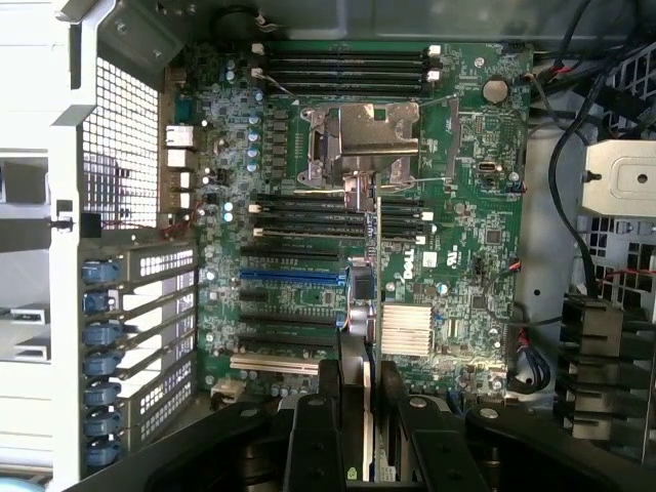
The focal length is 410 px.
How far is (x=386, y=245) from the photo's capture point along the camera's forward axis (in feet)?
1.160

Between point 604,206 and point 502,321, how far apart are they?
0.420 ft

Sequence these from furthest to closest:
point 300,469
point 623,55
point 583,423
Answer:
point 623,55 → point 583,423 → point 300,469

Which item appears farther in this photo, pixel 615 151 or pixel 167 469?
pixel 615 151

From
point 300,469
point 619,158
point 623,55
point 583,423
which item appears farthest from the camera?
point 623,55

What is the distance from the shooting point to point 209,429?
0.304ft

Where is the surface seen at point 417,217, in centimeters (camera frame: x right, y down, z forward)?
(7.7, -2.8, 34.4)

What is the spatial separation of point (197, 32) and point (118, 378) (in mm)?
280

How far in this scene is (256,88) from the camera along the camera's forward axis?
0.354 metres

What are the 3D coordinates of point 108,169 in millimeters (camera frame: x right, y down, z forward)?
(-143, -53, 262)

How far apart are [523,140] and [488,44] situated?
8.5 cm

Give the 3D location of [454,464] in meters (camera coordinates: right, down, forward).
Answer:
(0.024, 0.041, 0.076)

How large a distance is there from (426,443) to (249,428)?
4.0 centimetres

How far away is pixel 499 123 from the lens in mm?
336

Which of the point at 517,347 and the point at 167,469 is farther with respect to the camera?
the point at 517,347

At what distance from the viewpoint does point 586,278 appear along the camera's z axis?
32.1cm

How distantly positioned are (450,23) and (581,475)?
0.323 m

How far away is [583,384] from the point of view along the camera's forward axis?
0.901 ft

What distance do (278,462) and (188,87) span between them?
347mm

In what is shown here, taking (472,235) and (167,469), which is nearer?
(167,469)

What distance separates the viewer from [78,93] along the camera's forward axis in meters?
0.231

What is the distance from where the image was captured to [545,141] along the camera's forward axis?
1.130ft

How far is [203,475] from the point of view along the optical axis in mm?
86
